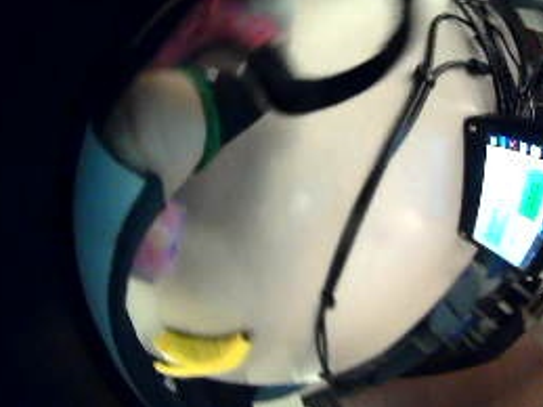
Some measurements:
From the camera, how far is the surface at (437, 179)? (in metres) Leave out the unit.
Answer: 0.089
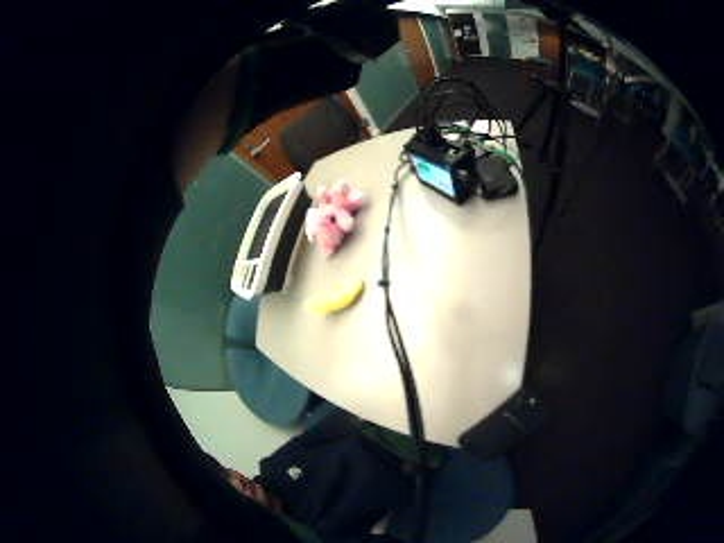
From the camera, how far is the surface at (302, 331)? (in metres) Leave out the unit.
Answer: 0.345
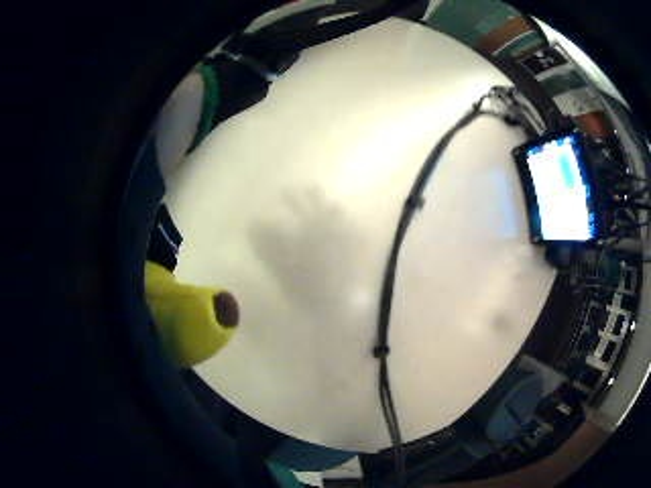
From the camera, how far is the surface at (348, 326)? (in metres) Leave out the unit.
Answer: 0.127
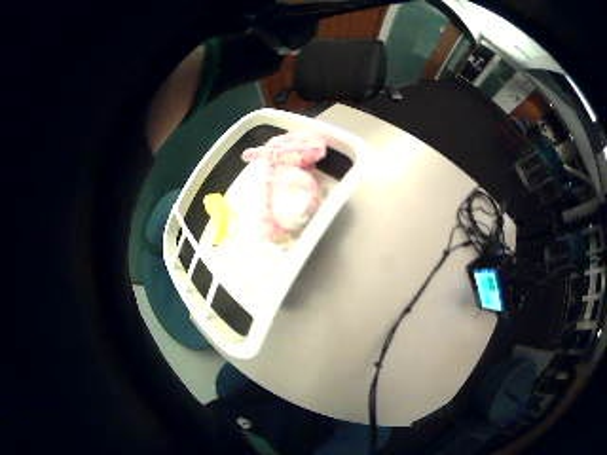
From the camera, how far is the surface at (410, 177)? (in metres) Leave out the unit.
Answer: 0.360
